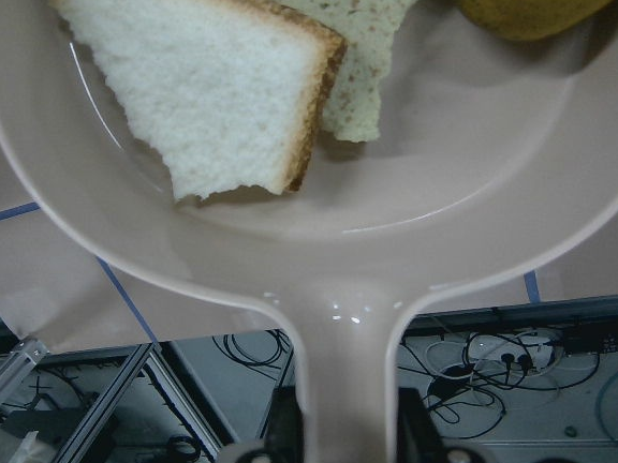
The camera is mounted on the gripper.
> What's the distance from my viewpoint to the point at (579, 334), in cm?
128.3 centimetres.
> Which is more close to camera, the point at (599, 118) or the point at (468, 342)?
The point at (599, 118).
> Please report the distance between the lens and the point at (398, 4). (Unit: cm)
19.2 centimetres.
